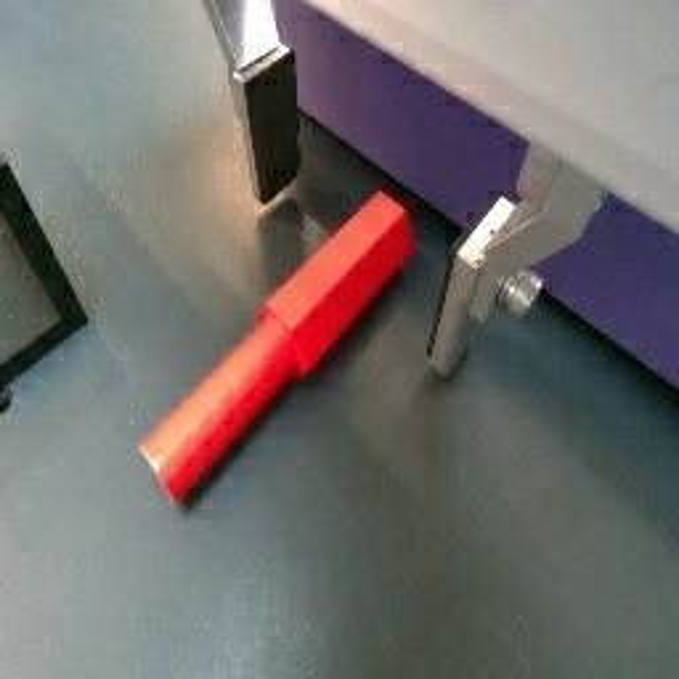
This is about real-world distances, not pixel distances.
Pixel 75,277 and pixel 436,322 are 0.131 meters apart.
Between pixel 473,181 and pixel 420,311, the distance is 0.041 meters.
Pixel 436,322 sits 0.133 meters from the camera.
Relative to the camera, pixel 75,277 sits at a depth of 0.152 meters.
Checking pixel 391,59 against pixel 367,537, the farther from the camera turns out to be pixel 391,59.
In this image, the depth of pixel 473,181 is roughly 0.150 meters.
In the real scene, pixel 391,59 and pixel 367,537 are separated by 0.124 meters, point to point.
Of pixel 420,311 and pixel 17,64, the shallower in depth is pixel 420,311.
